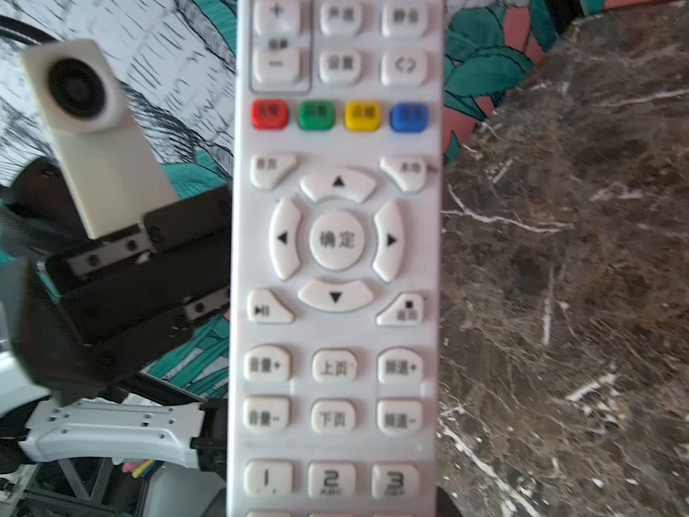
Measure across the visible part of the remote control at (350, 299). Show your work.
True size: about 4.6 cm
Edge pixels: (231, 297), (438, 301)
Size in pixels = sqrt((438 - 231)^2 + (301 - 297)^2) = 207 px
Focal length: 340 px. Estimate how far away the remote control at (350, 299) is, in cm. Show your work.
Distance = focal length * true size / size in pixels = 340 * 4.6 / 207 = 7.6 cm
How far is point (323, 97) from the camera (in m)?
0.074
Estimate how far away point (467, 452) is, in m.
0.332
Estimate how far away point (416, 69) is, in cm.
7.4
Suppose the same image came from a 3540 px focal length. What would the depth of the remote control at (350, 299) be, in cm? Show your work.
Distance = focal length * true size / size in pixels = 3540 * 4.6 / 207 = 78.7 cm
